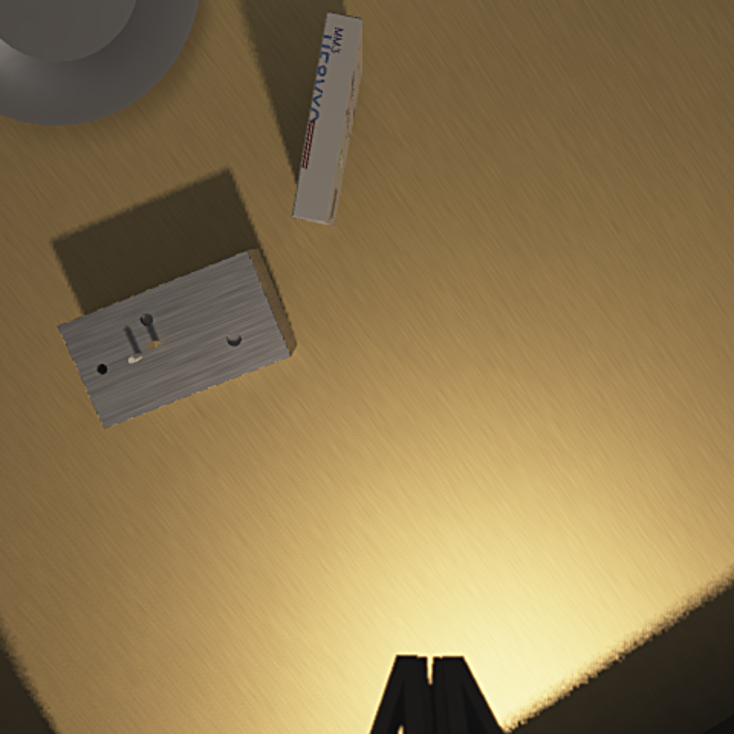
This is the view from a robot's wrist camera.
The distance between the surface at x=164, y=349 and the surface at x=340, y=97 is 0.20 m.
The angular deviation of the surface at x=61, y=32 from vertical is 90°.
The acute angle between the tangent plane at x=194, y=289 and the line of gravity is 90°.
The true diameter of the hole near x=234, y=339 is 0.01 m.
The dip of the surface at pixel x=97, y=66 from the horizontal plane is 21°.
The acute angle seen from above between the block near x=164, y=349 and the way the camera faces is 72°.
